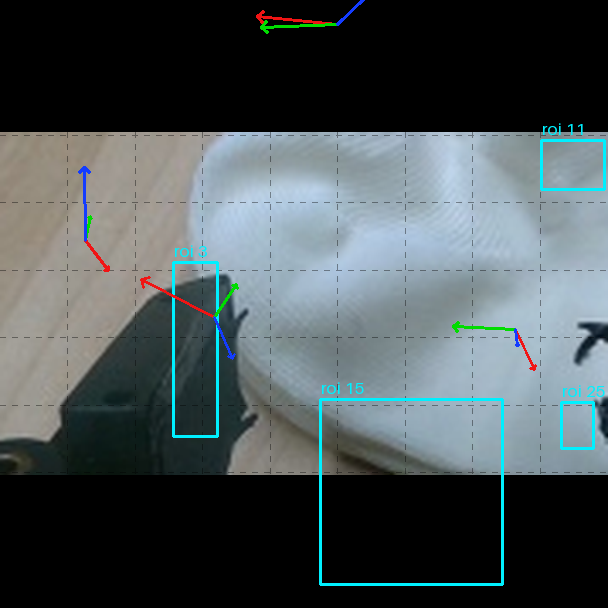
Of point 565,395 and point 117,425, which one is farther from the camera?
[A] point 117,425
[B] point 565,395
[B]
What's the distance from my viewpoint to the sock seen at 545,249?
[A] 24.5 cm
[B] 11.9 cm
[B]
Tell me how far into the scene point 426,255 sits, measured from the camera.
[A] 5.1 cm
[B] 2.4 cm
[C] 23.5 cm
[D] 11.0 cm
[D]
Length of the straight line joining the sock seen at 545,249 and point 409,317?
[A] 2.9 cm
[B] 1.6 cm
[A]
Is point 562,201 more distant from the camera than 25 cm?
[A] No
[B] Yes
[A]
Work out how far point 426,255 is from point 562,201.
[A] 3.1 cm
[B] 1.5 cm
[A]
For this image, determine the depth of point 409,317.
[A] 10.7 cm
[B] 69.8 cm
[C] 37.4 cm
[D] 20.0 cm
[A]
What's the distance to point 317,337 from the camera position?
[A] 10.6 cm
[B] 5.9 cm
[A]
